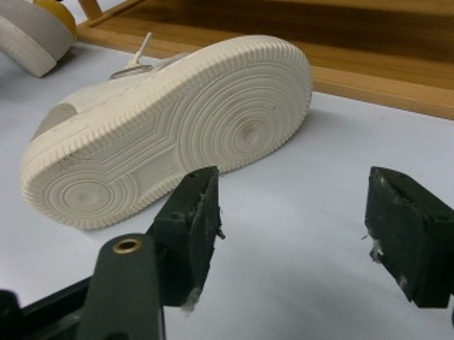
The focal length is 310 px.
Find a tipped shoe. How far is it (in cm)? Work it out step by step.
Location: (172, 128)
Endpoints: (21, 190), (308, 64)
Size in the image = √((308 - 21)² + (190 - 64)²) = 313 px
True size ≈ 15.8 cm
Depth = focal length · true size / size in the image = 310 · 15.8 / 313 = 15.6 cm
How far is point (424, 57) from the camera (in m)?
0.247
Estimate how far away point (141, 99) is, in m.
0.144
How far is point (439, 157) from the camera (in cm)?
18.1
